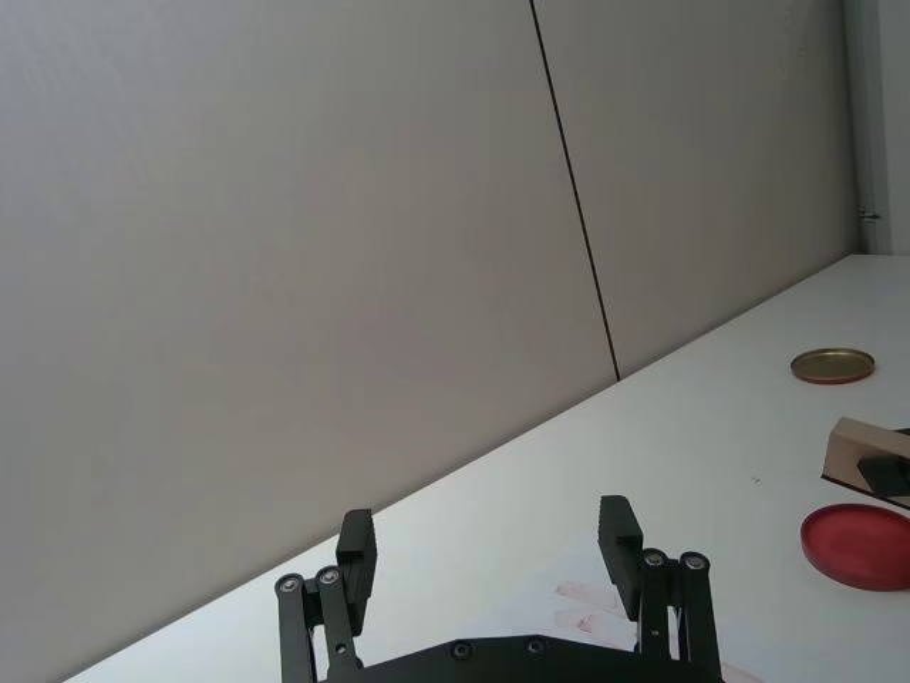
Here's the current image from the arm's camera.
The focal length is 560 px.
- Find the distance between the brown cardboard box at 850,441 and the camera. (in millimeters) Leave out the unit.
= 274
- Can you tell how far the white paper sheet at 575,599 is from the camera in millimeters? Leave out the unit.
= 339
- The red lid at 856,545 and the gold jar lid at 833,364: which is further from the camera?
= gold jar lid
